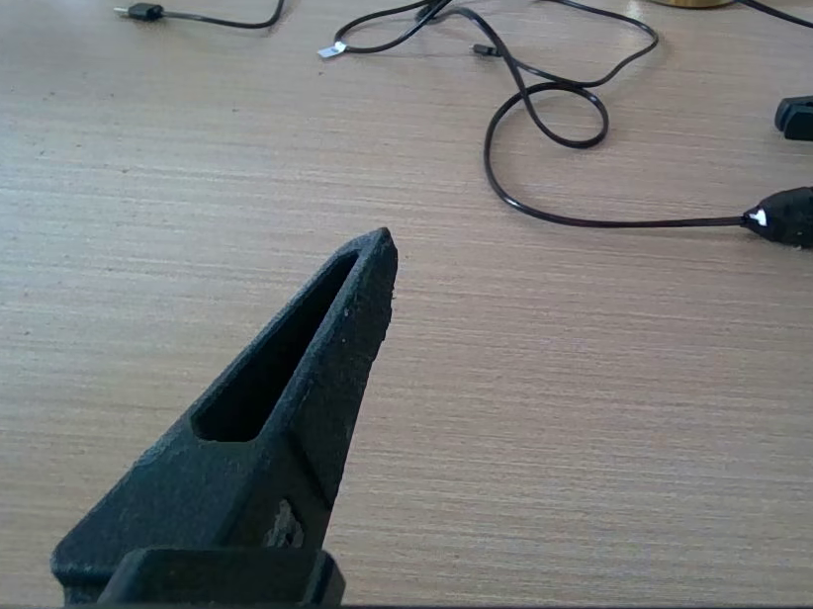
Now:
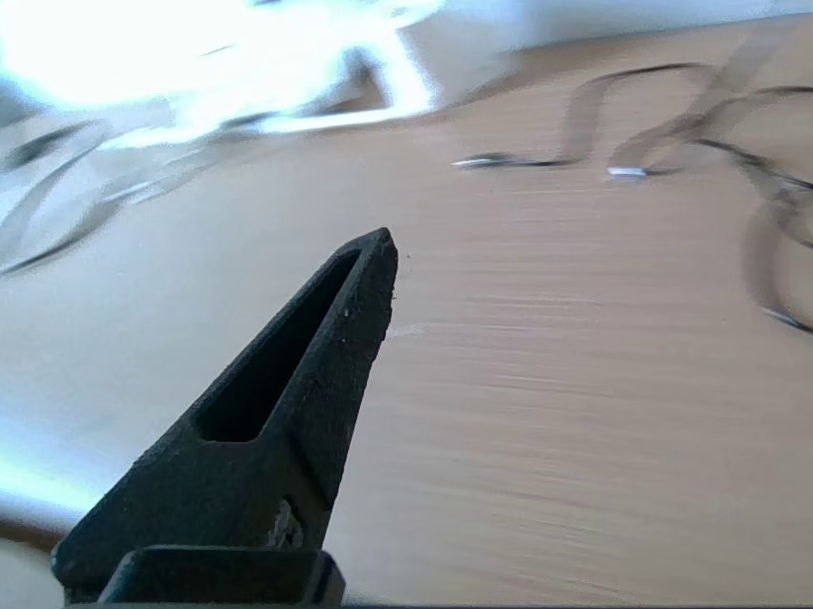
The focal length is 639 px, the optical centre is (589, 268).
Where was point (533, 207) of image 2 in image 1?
[203, 72]
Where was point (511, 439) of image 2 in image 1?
[129, 342]
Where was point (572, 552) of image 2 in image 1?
hidden
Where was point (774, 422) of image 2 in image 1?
[500, 311]
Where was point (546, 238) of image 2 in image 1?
[217, 108]
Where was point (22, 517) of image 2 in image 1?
out of view
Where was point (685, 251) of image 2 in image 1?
[404, 134]
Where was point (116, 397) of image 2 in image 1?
out of view
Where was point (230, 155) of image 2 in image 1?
out of view
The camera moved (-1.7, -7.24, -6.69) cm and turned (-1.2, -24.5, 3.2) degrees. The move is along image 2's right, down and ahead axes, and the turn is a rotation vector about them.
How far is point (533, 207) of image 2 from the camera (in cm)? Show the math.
Same point in image 1: (203, 72)
Lens distortion: small
With the camera's turn undone = (203, 72) rotated by (1.2, 24.5, -3.2) degrees = (505, 98)
Disparity in y = 98 - 207 = -109 px
Pixels from centre = 98 - 268 = -170 px
Depth = (focal length × move down - pixels from centre × move ahead) / disparity = (639 × (-7.24) - (-170) × (-6.69)) / (-109) = (-4626.36 - 1137.3) / (-109) = -5763.66 / (-109) = 52.9 cm
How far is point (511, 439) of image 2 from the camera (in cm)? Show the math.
Same point in image 1: (129, 342)
Lens distortion: small
With the camera's turn undone = (129, 342) rotated by (1.2, 24.5, -3.2) degrees = (466, 331)
Disparity in y = 331 - 439 = -108 px
Pixels from centre = 331 - 268 = 63 px
Depth = (focal length × move down - pixels from centre × move ahead) / disparity = (639 × (-7.24) - 63 × (-6.69)) / (-108) = (-4626.36 - (-421.47)) / (-108) = -4204.89 / (-108) = 38.9 cm
